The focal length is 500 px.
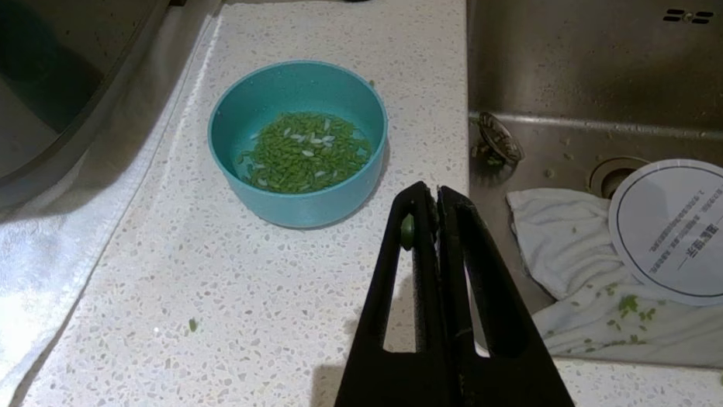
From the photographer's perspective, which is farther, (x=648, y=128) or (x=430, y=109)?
(x=648, y=128)

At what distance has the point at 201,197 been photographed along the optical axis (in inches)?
13.99

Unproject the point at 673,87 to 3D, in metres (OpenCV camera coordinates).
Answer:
(0.383, -0.142, 0.595)

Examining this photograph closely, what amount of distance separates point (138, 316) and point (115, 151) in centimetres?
13.5

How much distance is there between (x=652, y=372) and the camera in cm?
27.8

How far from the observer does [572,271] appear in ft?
1.791

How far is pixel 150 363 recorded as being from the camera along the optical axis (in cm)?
29.3

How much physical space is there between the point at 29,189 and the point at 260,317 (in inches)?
5.85

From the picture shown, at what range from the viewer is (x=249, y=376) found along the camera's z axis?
28.7 centimetres

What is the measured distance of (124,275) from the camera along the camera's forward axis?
32.3cm

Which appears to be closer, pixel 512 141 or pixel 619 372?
pixel 619 372

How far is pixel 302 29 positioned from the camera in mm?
450

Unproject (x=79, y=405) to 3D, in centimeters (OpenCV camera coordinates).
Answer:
(-15.8, 11.3, 28.0)

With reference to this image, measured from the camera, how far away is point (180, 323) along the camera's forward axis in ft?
1.003

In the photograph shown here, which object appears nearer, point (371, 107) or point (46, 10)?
point (46, 10)

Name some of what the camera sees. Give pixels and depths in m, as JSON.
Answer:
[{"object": "white cloth", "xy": [670, 309], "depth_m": 0.516}]

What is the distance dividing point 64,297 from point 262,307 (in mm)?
122

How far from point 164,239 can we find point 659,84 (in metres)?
0.584
